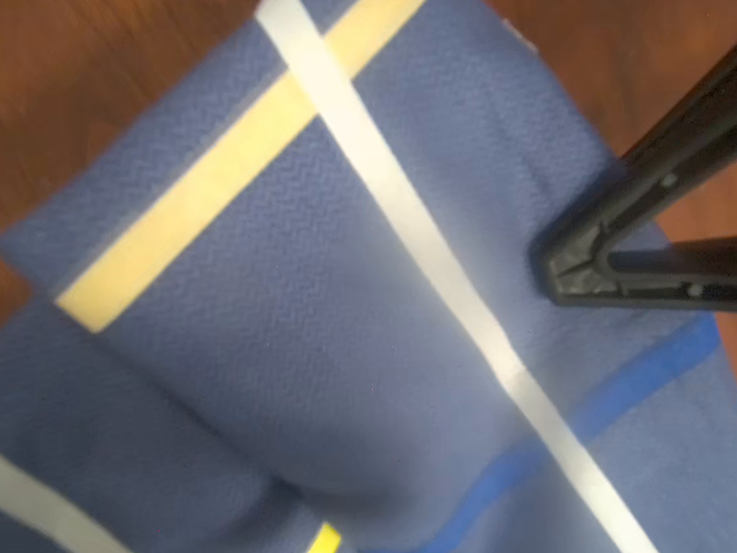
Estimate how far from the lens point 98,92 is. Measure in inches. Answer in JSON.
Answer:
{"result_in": 4.6}
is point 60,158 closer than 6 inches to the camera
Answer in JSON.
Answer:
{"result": true}
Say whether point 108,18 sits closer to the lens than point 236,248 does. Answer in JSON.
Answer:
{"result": false}
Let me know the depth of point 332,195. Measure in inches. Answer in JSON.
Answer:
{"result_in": 4.0}
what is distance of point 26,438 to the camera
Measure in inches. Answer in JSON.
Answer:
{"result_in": 4.2}
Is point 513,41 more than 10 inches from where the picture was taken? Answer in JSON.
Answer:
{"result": false}
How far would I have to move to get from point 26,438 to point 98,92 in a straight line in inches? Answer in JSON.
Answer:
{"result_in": 3.3}
